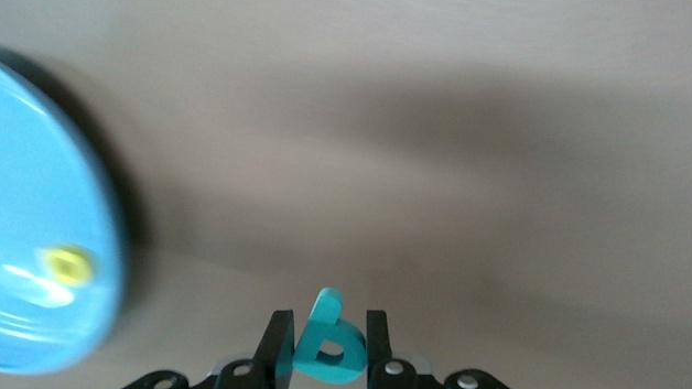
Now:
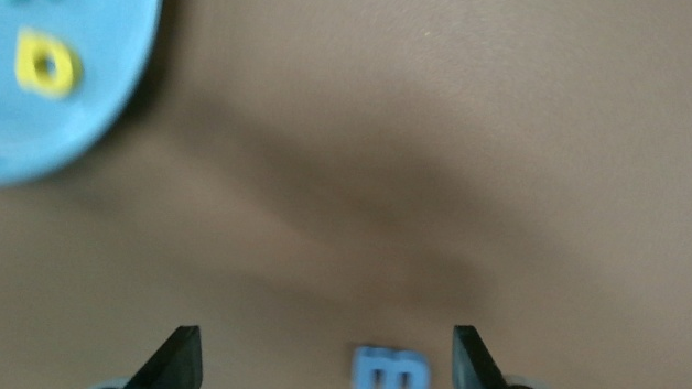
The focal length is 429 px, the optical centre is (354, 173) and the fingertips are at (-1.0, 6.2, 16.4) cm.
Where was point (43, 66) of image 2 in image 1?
[66, 269]
